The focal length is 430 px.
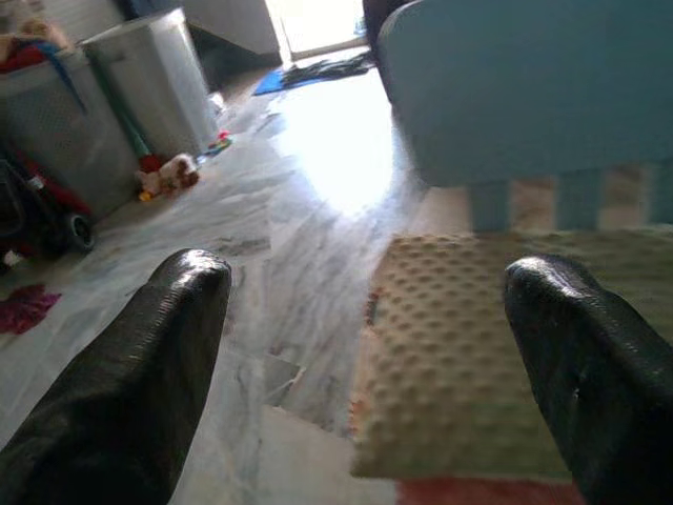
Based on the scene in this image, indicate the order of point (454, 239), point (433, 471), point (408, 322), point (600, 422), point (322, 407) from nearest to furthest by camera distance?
point (600, 422) < point (433, 471) < point (408, 322) < point (454, 239) < point (322, 407)

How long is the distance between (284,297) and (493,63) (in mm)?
786

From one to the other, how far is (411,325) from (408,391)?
69mm

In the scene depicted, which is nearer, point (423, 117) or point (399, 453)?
point (399, 453)

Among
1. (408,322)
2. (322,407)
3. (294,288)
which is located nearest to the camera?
(408,322)

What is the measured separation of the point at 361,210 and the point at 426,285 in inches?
34.34

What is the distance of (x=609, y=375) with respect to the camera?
6.6 cm

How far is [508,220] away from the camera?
478 mm

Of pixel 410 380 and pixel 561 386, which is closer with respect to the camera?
pixel 561 386

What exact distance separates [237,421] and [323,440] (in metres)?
0.185

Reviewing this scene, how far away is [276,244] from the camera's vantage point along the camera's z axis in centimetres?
125.1

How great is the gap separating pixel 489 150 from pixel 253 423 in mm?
675

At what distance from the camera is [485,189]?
0.466m

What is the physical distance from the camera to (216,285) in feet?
0.299

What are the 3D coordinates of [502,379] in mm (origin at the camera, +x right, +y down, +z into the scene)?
(120, 95, 322)

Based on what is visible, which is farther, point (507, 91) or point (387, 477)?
point (507, 91)

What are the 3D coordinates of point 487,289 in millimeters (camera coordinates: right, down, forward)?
(135, 34, 399)

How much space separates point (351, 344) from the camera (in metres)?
0.920

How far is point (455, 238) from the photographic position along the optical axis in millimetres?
478

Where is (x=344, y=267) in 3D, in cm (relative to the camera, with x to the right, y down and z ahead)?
(0.6, 3.9, 110.5)

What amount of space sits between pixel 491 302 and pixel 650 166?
0.230 meters

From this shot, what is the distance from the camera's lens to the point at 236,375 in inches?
36.55

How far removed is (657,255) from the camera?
1.282 feet
